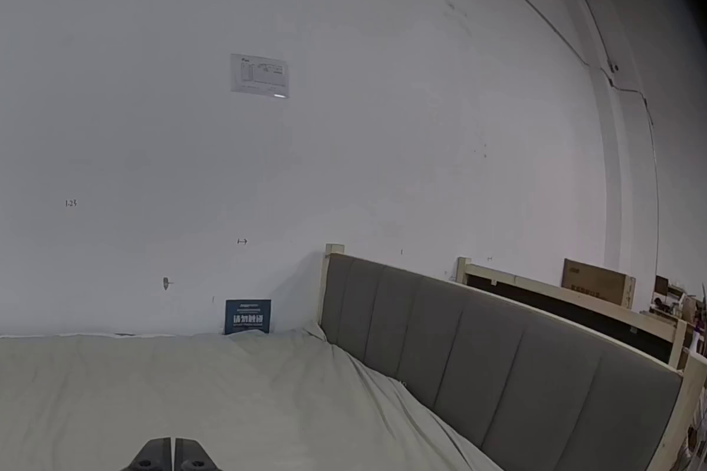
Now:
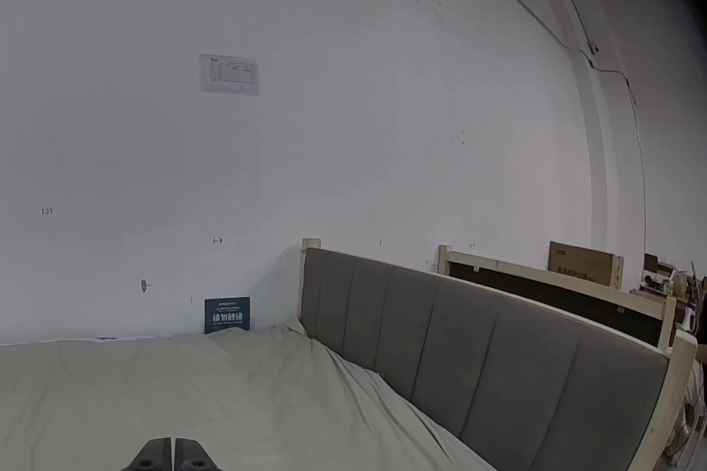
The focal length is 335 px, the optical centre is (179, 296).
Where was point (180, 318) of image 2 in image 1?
[200, 317]
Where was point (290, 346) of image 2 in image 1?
[311, 350]
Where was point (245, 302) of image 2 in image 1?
[266, 304]
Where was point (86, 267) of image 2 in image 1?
[108, 261]
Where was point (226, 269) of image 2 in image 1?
[249, 270]
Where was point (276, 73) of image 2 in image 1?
[306, 76]
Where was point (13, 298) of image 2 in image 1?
[31, 290]
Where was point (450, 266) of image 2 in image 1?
[469, 279]
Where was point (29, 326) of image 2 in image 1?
[46, 318]
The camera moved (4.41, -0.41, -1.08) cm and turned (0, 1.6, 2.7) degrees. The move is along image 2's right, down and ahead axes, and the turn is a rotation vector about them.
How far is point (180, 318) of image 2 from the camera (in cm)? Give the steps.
Match in image 1: (200, 317)
Lens distortion: small
Without the rotation = (200, 317) rotated by (0, -1.6, -2.7) degrees = (192, 316)
Parallax in x = 192 − 180 = 12 px
Pixels from centre = 192 − 179 = 13 px
Depth = (focal length × move right − pixels from centre × move ahead) ÷ parallax = (335 × 4.41 − 13 × (-1.08)) ÷ 12 = (1477.35 − (-14.04)) ÷ 12 = 1491.39 ÷ 12 = 124.3 cm
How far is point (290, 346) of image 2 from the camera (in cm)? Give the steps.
Match in image 1: (311, 350)
Lens distortion: too large to triangulate
Depth by eye ≈ 99.9 cm
